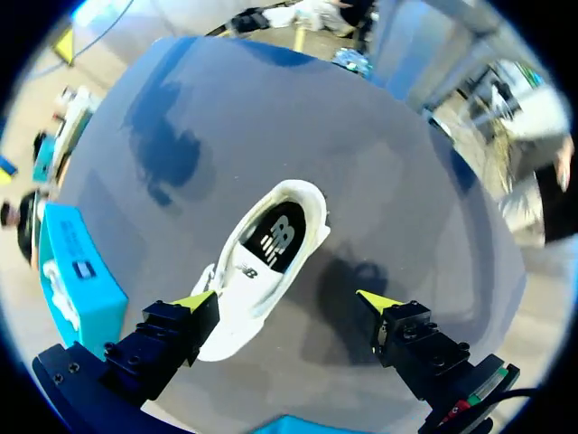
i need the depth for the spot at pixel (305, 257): Around 179 millimetres
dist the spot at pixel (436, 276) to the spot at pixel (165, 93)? Around 677 millimetres
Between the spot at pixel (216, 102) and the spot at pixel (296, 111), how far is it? Around 156 millimetres
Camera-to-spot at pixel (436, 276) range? Around 246 millimetres
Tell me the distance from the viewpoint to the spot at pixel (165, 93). Around 306 millimetres
